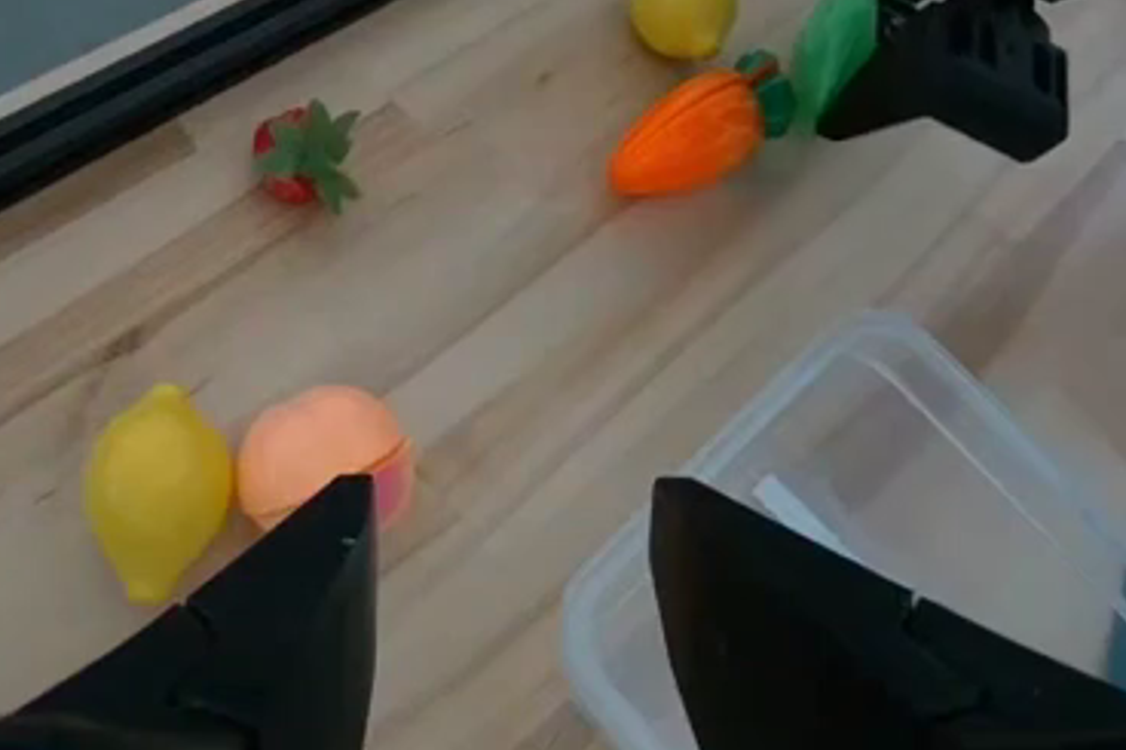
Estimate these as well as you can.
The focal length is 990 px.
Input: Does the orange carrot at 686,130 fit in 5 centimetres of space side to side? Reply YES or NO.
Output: YES
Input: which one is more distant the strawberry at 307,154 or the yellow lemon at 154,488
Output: The strawberry
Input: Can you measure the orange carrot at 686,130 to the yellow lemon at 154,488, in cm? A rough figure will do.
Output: 24 centimetres
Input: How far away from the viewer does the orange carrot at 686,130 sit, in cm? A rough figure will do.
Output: 38 centimetres
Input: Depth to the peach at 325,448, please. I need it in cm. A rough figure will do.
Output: 29 centimetres
